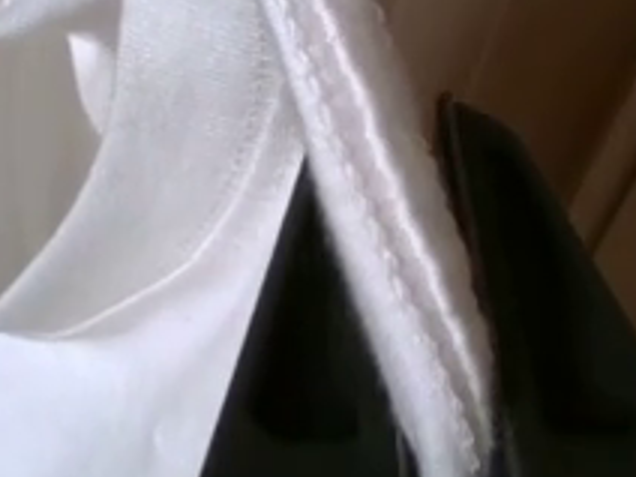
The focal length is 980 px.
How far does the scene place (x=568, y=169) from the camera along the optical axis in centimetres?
93.9

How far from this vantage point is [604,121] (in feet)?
2.873

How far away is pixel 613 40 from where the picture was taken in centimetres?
86.0

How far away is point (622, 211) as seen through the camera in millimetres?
853
